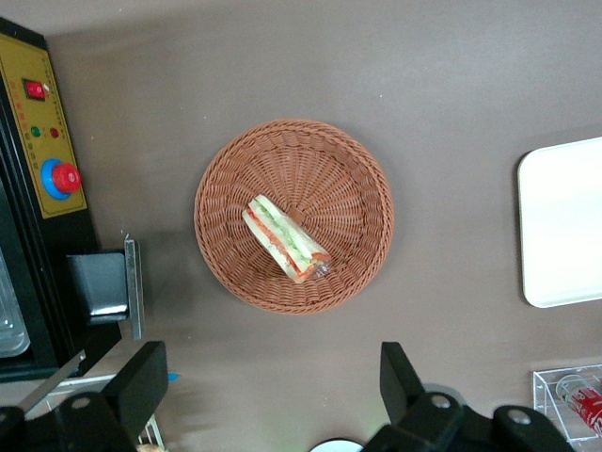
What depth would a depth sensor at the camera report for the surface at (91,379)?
approx. 67.1 cm
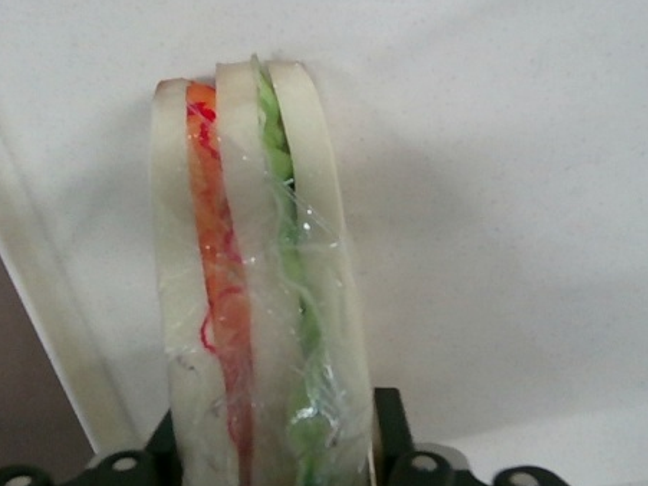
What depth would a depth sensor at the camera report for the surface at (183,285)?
approx. 13.0 cm
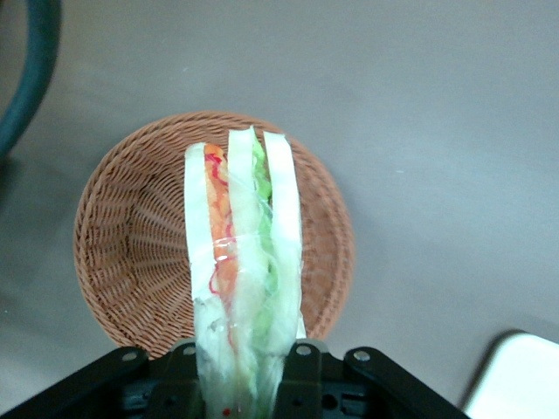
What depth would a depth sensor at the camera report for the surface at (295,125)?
approx. 38.2 cm
